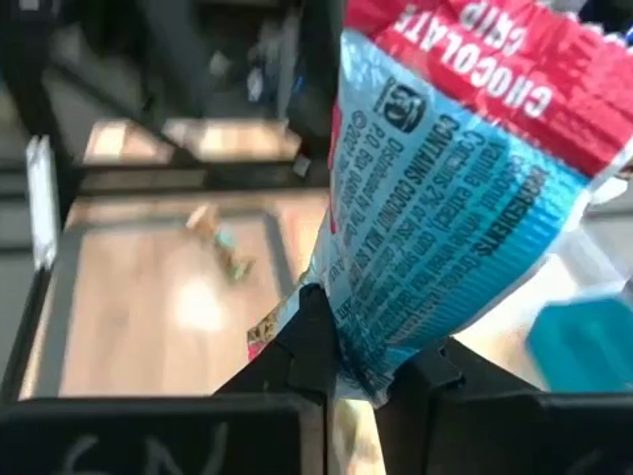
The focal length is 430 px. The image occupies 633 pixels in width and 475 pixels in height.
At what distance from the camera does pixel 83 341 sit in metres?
0.480

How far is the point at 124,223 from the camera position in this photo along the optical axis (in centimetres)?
60.0

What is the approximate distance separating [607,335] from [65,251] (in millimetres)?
716

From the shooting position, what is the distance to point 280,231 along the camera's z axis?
626 millimetres

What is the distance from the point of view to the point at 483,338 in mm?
545

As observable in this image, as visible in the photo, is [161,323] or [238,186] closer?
[161,323]

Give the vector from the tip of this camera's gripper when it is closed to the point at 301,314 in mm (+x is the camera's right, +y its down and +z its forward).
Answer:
(-14, -3, -23)

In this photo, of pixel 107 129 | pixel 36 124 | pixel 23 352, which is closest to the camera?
pixel 23 352

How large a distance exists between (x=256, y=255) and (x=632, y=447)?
0.567 meters

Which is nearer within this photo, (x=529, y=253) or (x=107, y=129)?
(x=529, y=253)

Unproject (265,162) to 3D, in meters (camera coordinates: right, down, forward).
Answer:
(-0.082, -0.121, 0.696)

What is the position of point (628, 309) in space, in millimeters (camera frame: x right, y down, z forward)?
(385, 89, 525)

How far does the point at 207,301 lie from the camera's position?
0.535 metres

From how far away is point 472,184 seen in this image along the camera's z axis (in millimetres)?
52

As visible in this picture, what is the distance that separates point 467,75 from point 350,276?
0.119 feet

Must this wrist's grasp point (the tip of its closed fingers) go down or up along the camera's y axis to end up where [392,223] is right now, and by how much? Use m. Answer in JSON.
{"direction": "up", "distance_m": 0.020}

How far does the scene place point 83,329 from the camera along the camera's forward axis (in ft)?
1.606

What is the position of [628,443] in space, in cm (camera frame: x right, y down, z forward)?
(2.7, 1.8, 3.7)

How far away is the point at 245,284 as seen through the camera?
55.8cm

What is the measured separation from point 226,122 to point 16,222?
1253mm

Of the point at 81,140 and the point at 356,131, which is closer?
the point at 356,131

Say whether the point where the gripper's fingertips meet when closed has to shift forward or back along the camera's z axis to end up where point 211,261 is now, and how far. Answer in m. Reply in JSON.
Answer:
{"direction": "forward", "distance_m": 0.465}

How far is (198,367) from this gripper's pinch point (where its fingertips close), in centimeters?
41.3

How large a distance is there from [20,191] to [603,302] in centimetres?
79.2

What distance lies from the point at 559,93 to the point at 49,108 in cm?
58.9

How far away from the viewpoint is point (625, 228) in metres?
2.004

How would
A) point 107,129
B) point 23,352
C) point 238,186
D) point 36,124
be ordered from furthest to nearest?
point 107,129, point 238,186, point 36,124, point 23,352
